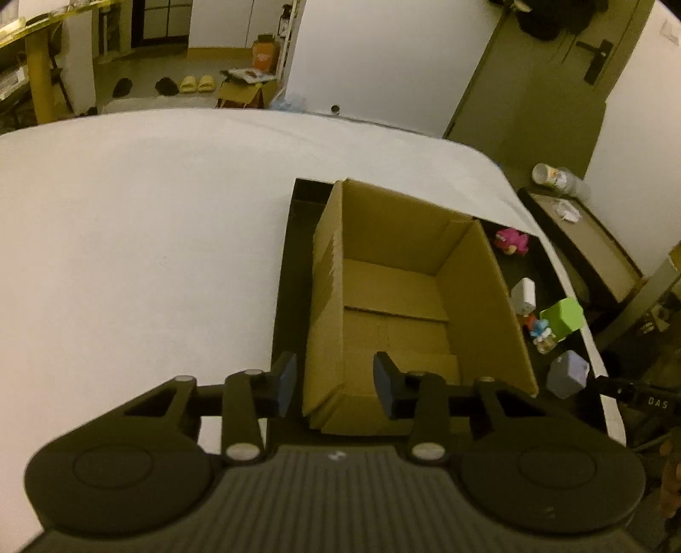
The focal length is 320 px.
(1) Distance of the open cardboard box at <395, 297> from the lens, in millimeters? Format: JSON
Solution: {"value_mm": 308}
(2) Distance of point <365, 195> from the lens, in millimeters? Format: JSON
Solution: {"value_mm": 276}
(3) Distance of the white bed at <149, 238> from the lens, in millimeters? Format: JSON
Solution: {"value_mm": 310}
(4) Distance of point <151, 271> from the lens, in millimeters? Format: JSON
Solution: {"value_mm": 288}
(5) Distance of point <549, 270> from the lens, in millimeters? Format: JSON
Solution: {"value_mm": 405}
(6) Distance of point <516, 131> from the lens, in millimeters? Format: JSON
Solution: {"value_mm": 634}
